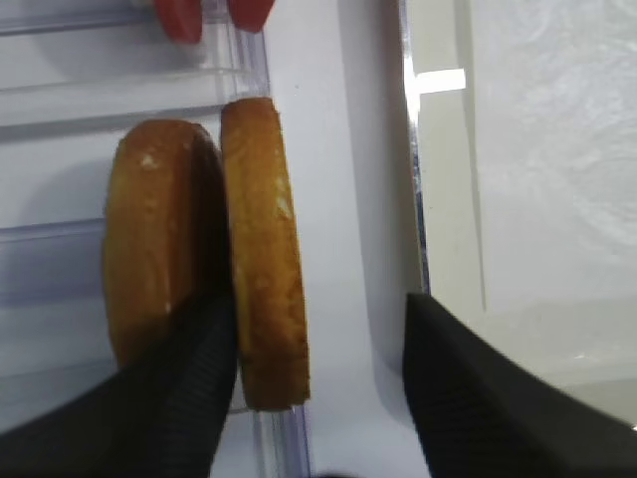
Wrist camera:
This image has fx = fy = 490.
Q1. Farther one, the surface at (264, 173) or the surface at (187, 378)?
A1. The surface at (264, 173).

Q2. Farther one, the surface at (131, 153) or the surface at (407, 110)?
A2. The surface at (407, 110).

Q3. What's the camera's distance to the surface at (446, 46)? Spell it out.
A3. Twenty-one centimetres.

Q4. Let me check the distance from the surface at (264, 173) to the surface at (407, 110). Spell it out.
A4. Eleven centimetres.

Q5. the depth at the surface at (316, 155)? Spell it out.
A5. Twenty-two centimetres.

Q6. How far off is the surface at (51, 168) from whoever took this picture? Spell it out.
A6. Twenty-one centimetres.

